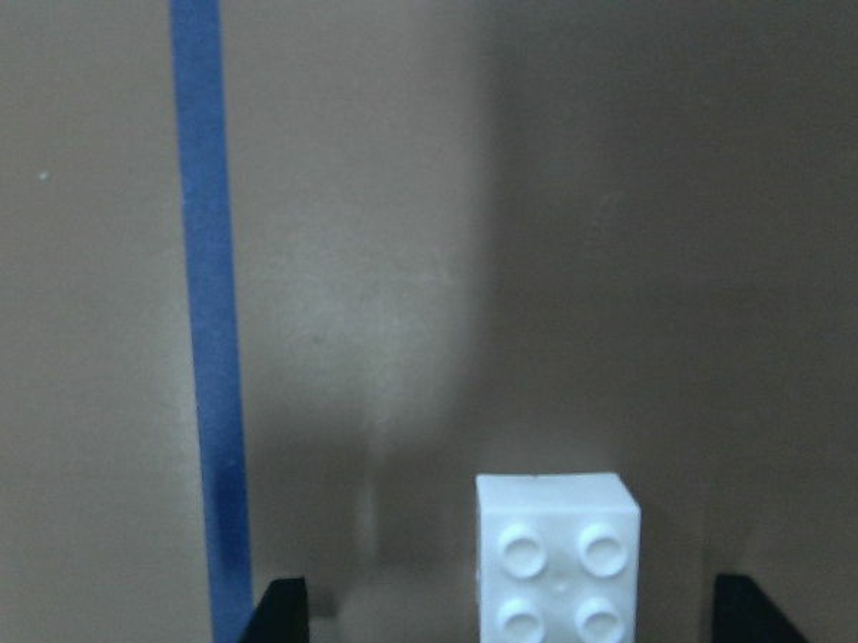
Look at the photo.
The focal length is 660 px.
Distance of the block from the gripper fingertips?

1.2 in

